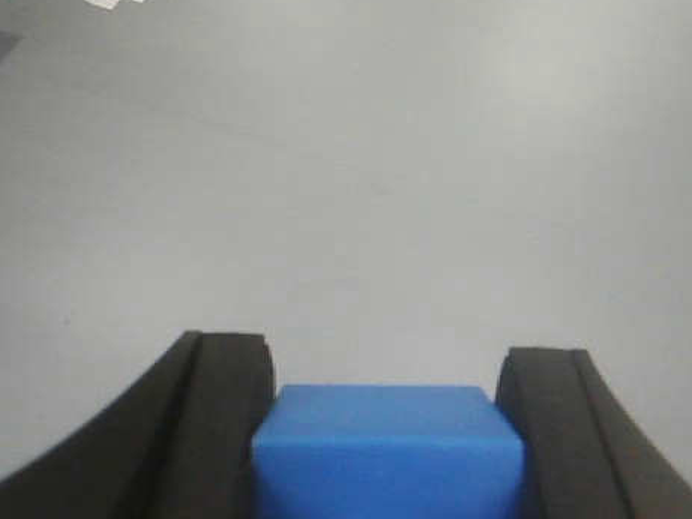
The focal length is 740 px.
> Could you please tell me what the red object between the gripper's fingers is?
The object between the fingers is actually blue, and it looks like a block.
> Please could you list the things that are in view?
Blue block-like object, two dark gripper fingers, pale grey surface, small white item, dark grey patch.
> distance from camera to the spot at pixel 219,446? [meters] No need to be exact.
0.09
> Of the spot at pixel 182,497 and the spot at pixel 550,371, which sits deeper in the scene?
spot at pixel 550,371
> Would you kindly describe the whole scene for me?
Two dark gripper fingers reach in from the bottom of the view, with a blue block-like object between them. Behind them is a mostly bare, pale grey surface with faint marks. A small white item and a dark grey patch are just visible at the upper left.
> Let me know the depth of the blue block at 386,483. [meters] No need to be exact.
0.09
> the spot at pixel 409,437 further than 0.044 metres from cam
yep
